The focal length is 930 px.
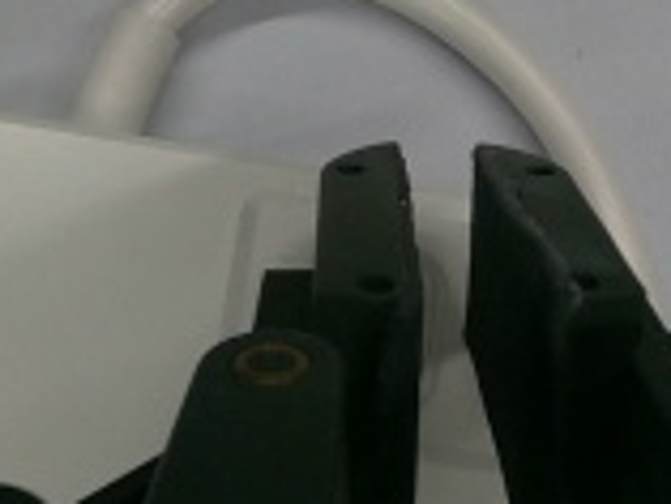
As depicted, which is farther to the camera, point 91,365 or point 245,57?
point 245,57

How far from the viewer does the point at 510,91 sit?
143 mm

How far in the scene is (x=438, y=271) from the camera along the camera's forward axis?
11.1 centimetres

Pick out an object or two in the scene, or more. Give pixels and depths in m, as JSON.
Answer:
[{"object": "white adapter", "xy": [44, 326], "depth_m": 0.112}]

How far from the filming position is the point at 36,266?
0.113 metres

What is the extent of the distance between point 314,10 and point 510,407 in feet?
0.268

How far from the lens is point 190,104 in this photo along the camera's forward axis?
0.468ft

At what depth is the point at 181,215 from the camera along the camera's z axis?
115mm

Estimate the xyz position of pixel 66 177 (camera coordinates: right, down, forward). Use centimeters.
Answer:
(-3.3, -0.9, 11.5)

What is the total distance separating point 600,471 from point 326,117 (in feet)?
0.265

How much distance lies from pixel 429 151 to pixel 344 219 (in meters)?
0.059

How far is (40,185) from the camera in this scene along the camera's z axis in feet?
0.376

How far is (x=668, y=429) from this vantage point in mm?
67

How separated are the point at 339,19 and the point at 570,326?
3.34 inches

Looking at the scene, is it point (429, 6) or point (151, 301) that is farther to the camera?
point (429, 6)

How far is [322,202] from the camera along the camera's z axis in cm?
9.2

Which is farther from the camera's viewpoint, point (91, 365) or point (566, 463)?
point (91, 365)

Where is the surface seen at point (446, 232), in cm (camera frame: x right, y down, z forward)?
(1.3, -0.2, 10.7)
